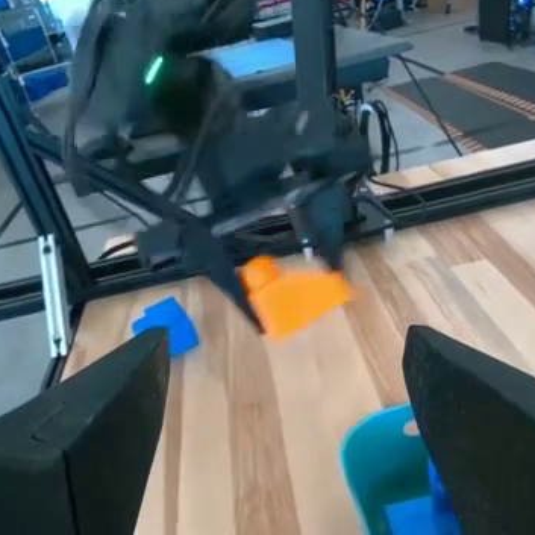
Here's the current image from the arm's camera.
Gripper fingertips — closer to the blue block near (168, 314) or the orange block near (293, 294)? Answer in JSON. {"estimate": "orange block"}
